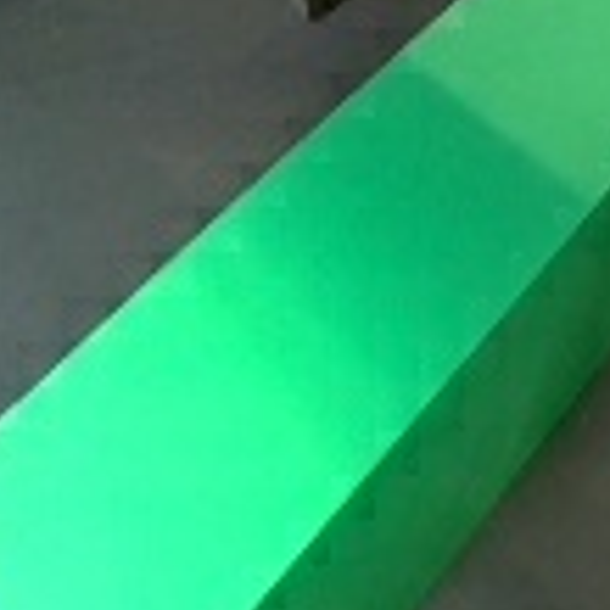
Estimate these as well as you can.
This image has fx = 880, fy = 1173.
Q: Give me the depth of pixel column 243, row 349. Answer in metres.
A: 0.111 m.
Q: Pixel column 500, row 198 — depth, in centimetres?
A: 11.8 cm.
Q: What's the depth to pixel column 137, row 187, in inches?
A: 7.1 in.
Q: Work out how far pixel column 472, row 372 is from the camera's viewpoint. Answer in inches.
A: 4.3 in.
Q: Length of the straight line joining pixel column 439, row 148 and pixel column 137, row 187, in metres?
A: 0.077 m.
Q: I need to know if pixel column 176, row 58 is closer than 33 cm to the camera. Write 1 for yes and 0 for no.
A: 1
